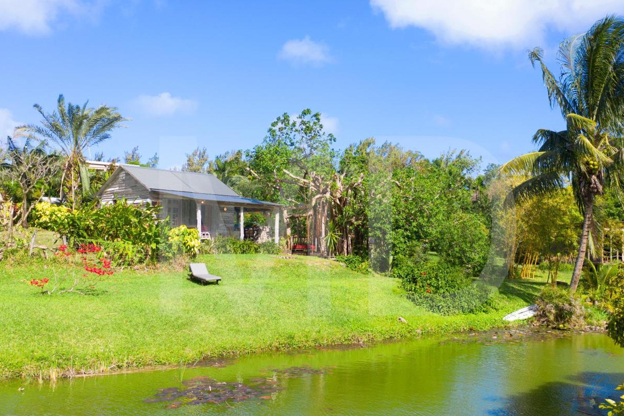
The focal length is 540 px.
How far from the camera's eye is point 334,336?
13.2 meters

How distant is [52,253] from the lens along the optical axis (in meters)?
17.1

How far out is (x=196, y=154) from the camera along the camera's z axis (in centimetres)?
4914

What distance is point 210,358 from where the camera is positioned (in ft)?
36.7

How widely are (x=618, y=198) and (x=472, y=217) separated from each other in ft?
16.8

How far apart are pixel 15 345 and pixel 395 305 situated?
1030cm

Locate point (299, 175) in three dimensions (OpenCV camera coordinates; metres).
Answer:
(-0.54, -1.47, 24.93)

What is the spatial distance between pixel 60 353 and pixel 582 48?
17.3 meters

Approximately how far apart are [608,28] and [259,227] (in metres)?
17.0

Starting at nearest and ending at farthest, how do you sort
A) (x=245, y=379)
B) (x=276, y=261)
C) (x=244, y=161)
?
(x=245, y=379), (x=276, y=261), (x=244, y=161)

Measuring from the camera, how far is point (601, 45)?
55.6 ft

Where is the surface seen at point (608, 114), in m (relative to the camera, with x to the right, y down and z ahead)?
(9.59, -3.03, 17.26)

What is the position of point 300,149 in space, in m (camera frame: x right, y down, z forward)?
(-0.51, -2.59, 24.34)

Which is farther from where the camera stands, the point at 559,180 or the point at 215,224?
the point at 215,224

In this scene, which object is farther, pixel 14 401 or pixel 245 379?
pixel 245 379

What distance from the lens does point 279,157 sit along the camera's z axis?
76.8 ft

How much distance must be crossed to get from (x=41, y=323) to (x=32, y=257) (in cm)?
646

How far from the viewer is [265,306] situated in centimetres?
1441

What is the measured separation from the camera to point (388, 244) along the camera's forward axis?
71.3 feet

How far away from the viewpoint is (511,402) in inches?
354

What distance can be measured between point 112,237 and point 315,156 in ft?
31.2

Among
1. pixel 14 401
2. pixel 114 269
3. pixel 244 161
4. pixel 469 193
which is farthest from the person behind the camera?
pixel 244 161

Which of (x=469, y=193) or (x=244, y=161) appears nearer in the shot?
(x=469, y=193)
